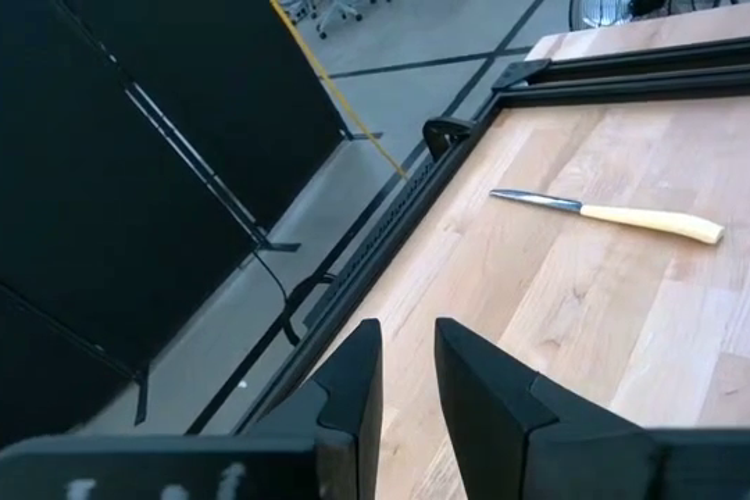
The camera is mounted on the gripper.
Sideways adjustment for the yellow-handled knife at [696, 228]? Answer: Something like 0.249 m right.
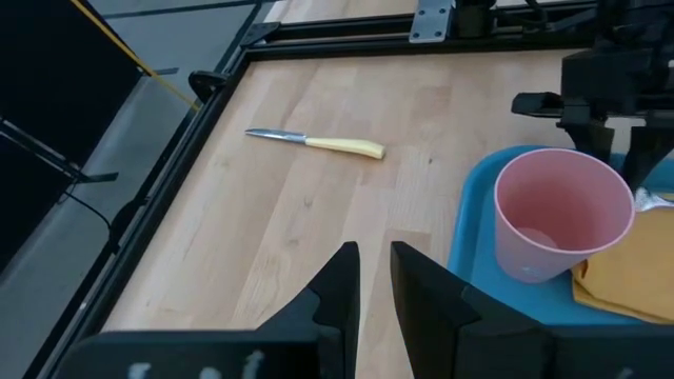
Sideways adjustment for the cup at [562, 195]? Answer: Something like 0.164 m right.
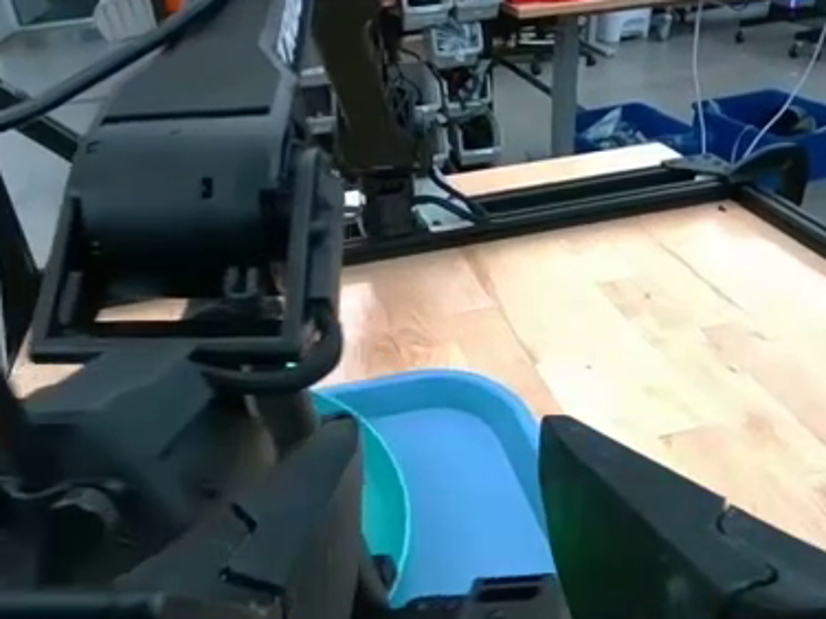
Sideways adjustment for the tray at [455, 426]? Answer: Something like 0.042 m right.
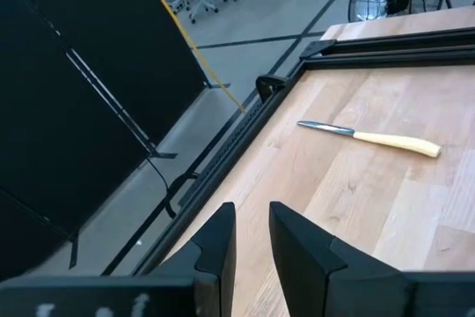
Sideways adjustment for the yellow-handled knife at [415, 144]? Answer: Something like 0.234 m right.
